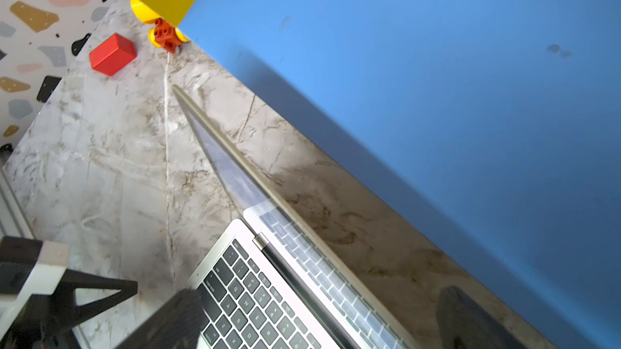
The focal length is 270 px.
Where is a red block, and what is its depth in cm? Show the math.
Location: (113, 54)
Endpoints: (93, 69), (130, 41)
Apparent size = √((130 - 93)² + (69 - 41)²) = 46 px
True size ≈ 6.7 cm
Depth = focal length × true size / apparent size = 270 × 6.7 / 46 = 39.3 cm
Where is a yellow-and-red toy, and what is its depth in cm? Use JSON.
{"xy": [166, 37], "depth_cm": 37.2}
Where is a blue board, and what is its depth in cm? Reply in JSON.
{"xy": [483, 50], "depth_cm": 14.0}
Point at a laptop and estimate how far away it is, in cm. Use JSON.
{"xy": [300, 328], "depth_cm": 27.9}
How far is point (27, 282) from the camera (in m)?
0.215
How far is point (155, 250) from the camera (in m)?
0.357
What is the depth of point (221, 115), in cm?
36.0
